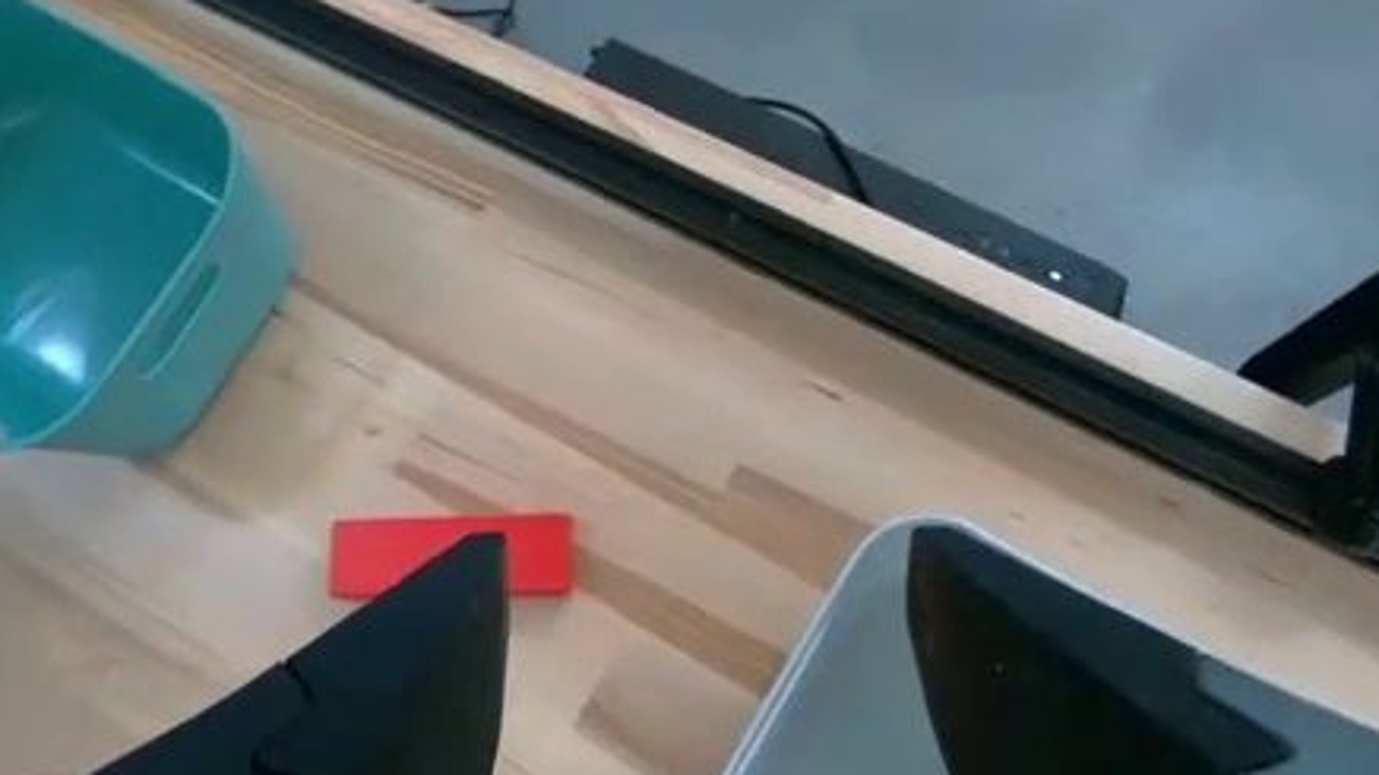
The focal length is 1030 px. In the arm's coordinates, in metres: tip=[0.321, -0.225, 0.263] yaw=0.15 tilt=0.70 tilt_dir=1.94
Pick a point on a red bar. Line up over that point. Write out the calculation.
Red bar: at (384, 548)
Going straight down, the gripper lands at: (789, 679)
Offset right in the image ≈ -0.149 m
Offset up in the image ≈ 0.050 m
Image right, in the arm's axes = (cos(yaw), sin(yaw)) = (cos(0.15), sin(0.15)) = (0.989, 0.149)
Image up, in the arm's axes = (-sin(yaw), cos(yaw)) = (-0.149, 0.989)
Move = offset right × image right + offset up × image up = -0.149 × (0.989, 0.149) + 0.050 × (-0.149, 0.989) = (-0.155, 0.027) m
New position = tip + move = (0.321, -0.225) + (-0.155, 0.027) = (0.166, -0.198) m
Distance to move = √((-0.155)² + 0.027²) = 0.157 m
Lined up before the move (within 0.02 m)? 0.157 ≥ 0.02, so no
